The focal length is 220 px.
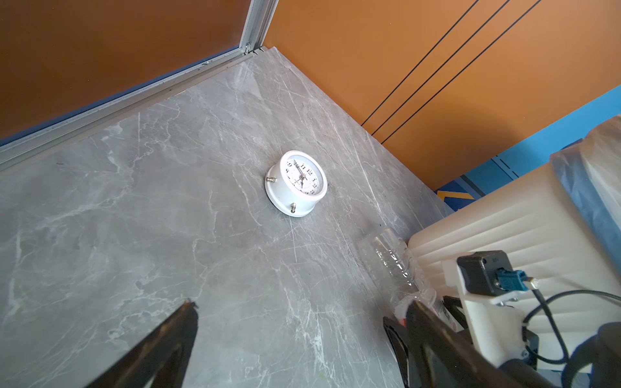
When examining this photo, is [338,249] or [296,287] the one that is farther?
[338,249]

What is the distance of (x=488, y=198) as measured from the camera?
31.6 cm

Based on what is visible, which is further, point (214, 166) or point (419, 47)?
point (419, 47)

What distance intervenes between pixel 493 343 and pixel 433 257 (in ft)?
0.562

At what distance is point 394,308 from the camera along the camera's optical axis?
0.325m

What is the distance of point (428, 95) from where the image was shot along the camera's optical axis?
48.9 cm

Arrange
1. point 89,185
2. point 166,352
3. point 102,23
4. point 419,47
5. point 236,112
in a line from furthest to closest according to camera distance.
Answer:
point 419,47 > point 236,112 > point 102,23 > point 89,185 > point 166,352

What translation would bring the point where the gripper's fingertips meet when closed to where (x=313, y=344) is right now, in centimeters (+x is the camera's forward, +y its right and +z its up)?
(16.0, 1.3, -11.7)

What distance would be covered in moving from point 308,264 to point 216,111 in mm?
262

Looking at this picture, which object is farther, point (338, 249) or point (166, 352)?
point (338, 249)

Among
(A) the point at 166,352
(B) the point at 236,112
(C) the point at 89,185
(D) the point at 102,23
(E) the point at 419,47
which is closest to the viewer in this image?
(A) the point at 166,352

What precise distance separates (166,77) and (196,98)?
104mm

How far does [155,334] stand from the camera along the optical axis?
7.1cm

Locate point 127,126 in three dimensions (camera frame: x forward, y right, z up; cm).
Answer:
(26.4, -21.3, 7.3)

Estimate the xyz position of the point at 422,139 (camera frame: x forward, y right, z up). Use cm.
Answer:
(54.8, 30.2, 11.9)

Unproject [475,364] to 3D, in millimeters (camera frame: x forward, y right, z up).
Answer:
(63, 50, -47)

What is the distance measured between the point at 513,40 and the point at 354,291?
0.499m

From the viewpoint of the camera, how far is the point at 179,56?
38.8cm

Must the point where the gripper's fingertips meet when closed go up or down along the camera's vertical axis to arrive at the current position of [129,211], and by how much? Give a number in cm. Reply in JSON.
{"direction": "up", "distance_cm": 3.1}

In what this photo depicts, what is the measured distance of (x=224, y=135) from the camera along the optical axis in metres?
0.332

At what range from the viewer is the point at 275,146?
377 mm

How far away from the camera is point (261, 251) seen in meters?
0.275

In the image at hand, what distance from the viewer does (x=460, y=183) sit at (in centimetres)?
58.5

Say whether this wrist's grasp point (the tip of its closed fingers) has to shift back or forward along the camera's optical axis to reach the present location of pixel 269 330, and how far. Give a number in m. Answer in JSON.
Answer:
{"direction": "forward", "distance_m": 0.144}

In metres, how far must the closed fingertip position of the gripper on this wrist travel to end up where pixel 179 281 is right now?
0.177

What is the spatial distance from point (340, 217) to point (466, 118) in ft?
1.240

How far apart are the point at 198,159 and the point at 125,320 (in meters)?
0.178
